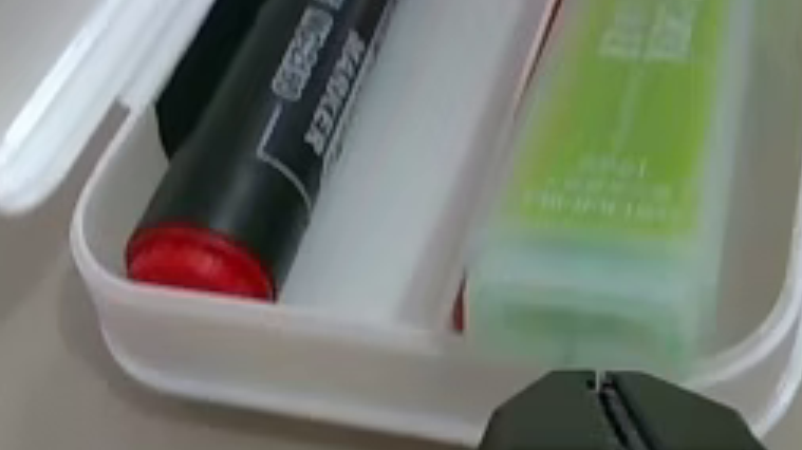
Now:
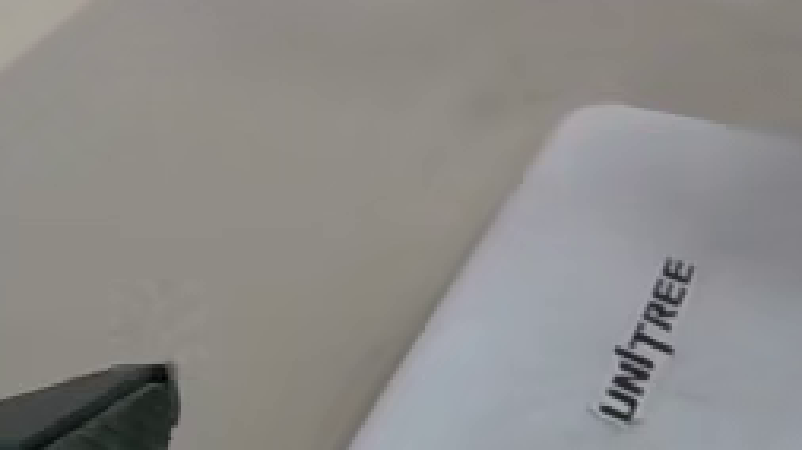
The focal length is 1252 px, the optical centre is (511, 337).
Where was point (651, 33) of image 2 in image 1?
out of view
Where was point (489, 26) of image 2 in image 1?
out of view
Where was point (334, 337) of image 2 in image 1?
out of view
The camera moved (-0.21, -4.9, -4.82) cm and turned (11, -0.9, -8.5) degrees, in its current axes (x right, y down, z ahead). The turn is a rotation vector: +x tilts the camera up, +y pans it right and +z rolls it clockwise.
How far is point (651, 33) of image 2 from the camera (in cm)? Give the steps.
Same point in image 1: out of view, so can't triangulate
Depth by eye ≈ 40.0 cm
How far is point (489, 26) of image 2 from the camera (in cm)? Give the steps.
Same point in image 1: out of view, so can't triangulate
Depth by eye ≈ 40.3 cm
